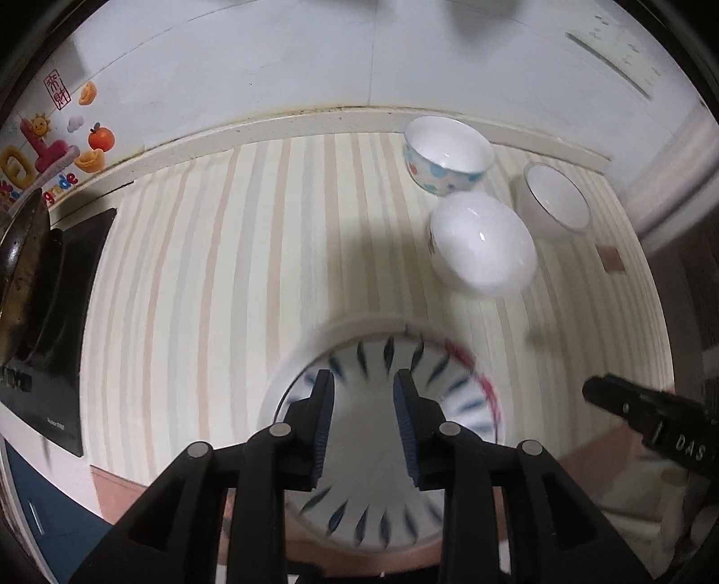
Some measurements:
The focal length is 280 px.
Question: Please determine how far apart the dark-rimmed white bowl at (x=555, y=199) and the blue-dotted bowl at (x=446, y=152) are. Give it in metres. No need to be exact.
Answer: 0.18

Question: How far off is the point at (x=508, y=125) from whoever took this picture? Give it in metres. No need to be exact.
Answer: 0.34

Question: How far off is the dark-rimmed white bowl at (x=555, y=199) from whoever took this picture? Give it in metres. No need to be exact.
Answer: 0.32

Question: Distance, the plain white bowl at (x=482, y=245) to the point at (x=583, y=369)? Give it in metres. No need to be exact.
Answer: 0.22

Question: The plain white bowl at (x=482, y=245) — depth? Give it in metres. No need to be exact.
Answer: 0.31

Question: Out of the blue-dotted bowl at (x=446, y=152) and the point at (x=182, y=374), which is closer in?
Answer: point at (x=182, y=374)

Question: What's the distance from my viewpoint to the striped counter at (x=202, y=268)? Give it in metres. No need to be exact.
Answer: 0.29

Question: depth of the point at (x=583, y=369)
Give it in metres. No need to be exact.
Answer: 0.27

